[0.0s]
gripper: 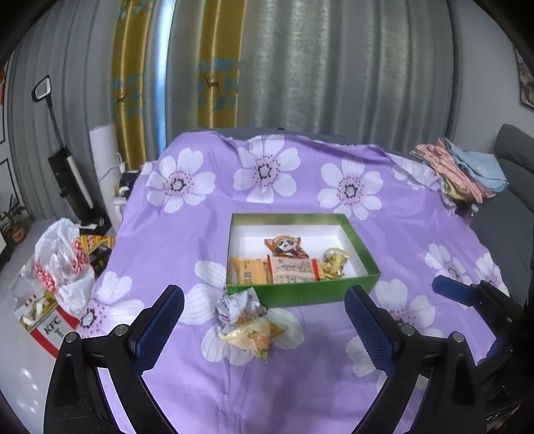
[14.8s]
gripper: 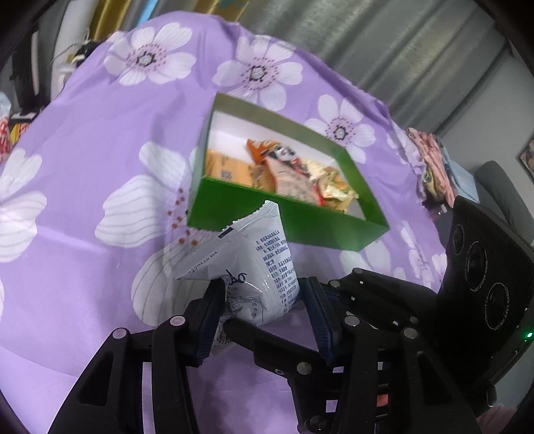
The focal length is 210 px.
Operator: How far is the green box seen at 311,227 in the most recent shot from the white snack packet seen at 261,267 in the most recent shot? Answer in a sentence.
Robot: The white snack packet seen at 261,267 in the most recent shot lies at a distance from the green box seen at 311,227 in the most recent shot of about 133 mm.
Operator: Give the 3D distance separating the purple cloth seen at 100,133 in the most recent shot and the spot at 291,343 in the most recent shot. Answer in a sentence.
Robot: The straight-line distance between the purple cloth seen at 100,133 in the most recent shot and the spot at 291,343 in the most recent shot is 300 mm.
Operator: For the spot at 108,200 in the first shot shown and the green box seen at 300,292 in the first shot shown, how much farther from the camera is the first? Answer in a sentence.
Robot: The distance from the camera to the spot at 108,200 in the first shot shown exceeds that to the green box seen at 300,292 in the first shot shown by 568 mm.
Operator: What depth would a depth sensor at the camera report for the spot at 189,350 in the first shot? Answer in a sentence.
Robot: The photo places the spot at 189,350 in the first shot at a depth of 255 mm.
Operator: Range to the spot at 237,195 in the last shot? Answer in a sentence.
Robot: In camera coordinates, the spot at 237,195 in the last shot has a depth of 167 mm.
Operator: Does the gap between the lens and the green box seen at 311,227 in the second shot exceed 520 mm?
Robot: no
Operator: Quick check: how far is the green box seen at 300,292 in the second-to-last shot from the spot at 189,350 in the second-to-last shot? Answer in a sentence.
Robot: The distance from the green box seen at 300,292 in the second-to-last shot to the spot at 189,350 in the second-to-last shot is 197 mm.
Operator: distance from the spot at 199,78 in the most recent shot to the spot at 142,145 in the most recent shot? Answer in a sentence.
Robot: Going straight from the spot at 199,78 in the most recent shot to the spot at 142,145 in the most recent shot covers 328 mm.
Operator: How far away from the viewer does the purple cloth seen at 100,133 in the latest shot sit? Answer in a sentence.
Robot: From the lens, the purple cloth seen at 100,133 in the latest shot is about 180 mm away.
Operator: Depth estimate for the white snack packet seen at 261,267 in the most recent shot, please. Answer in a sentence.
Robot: The distance from the camera to the white snack packet seen at 261,267 in the most recent shot is 103 mm.
